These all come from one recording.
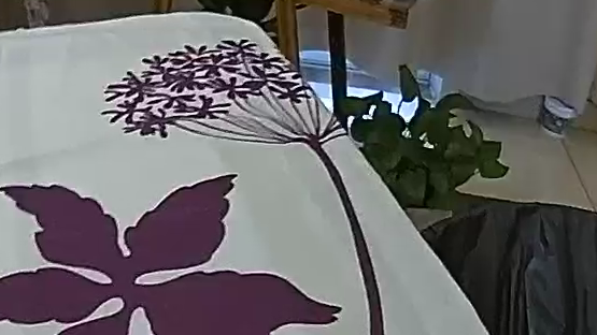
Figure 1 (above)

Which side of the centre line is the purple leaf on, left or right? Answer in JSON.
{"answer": "left"}
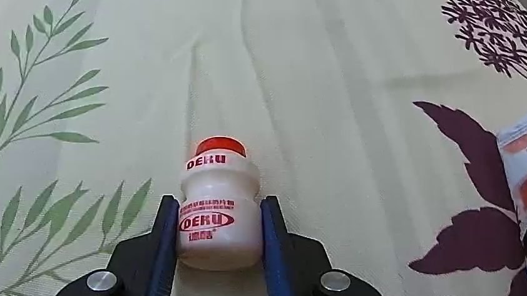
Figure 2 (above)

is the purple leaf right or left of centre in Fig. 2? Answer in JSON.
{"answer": "right"}
